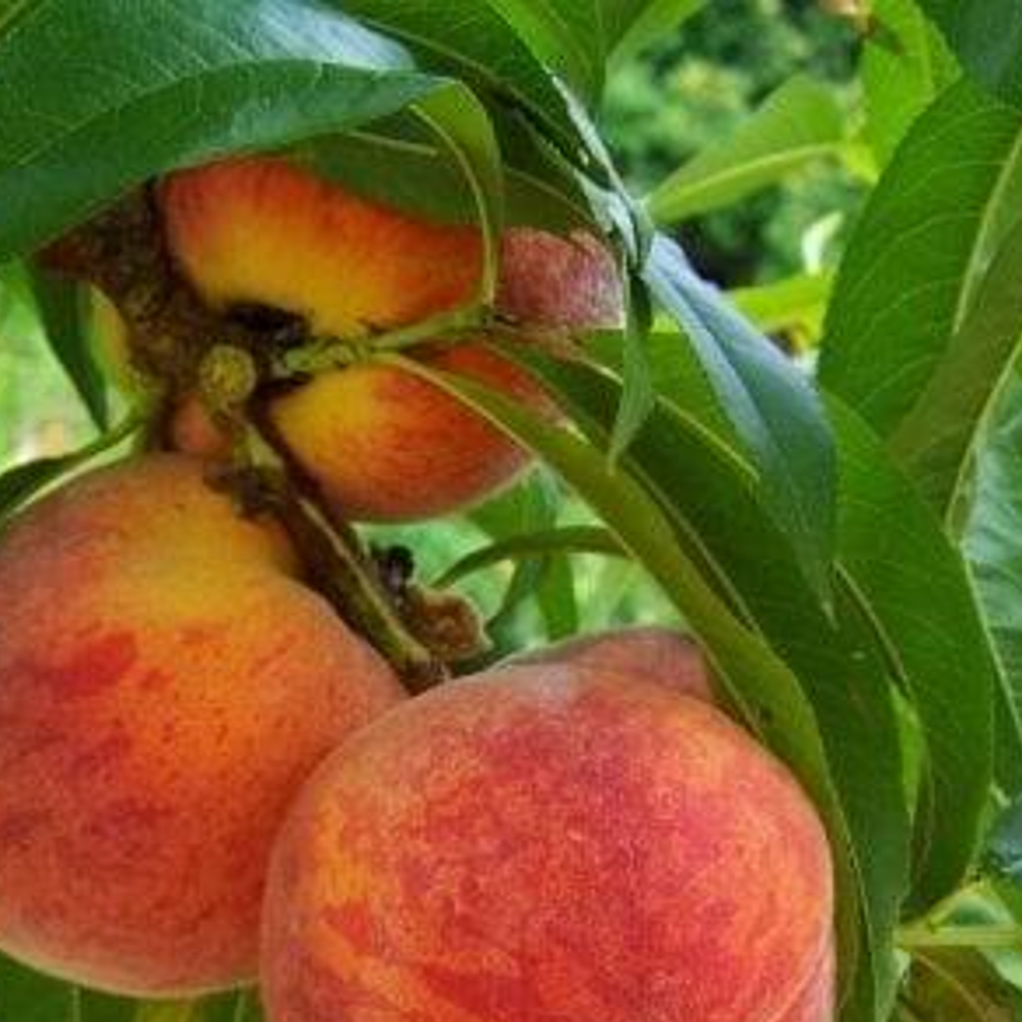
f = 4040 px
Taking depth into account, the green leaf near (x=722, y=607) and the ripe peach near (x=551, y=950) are 5.7 cm apart.
